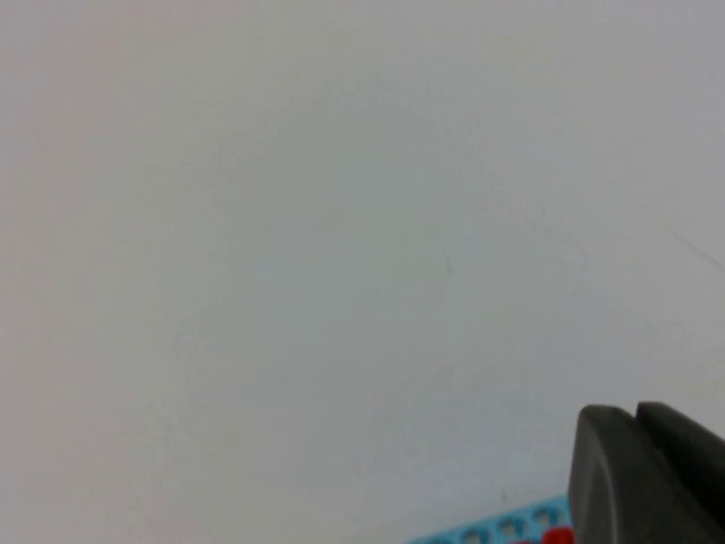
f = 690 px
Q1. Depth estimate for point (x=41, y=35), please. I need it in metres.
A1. About 0.438 metres

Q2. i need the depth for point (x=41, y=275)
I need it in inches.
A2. About 18.4 inches

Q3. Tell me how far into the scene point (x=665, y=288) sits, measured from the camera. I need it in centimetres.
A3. About 59.9 centimetres

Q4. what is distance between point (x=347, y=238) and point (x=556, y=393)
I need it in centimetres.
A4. About 23.7 centimetres

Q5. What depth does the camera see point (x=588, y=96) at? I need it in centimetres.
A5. About 53.4 centimetres

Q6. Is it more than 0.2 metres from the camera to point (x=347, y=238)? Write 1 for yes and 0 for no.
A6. 1

